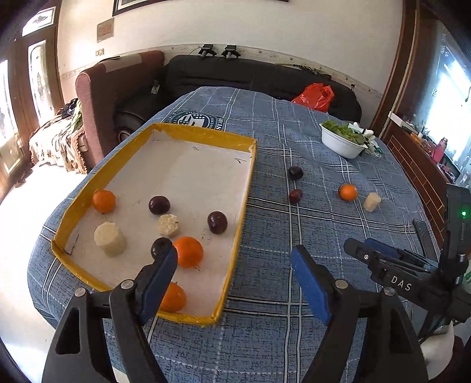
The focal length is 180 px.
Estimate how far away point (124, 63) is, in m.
0.895
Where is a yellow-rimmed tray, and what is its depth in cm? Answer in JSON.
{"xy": [202, 169], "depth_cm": 31.5}
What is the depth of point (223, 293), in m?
0.145
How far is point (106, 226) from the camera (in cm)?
17.6
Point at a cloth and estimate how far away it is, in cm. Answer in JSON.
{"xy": [267, 337], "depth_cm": 14.8}
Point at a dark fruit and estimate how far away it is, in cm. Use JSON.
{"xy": [216, 220], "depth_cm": 21.9}
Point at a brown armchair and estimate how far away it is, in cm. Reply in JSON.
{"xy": [103, 85], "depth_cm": 81.6}
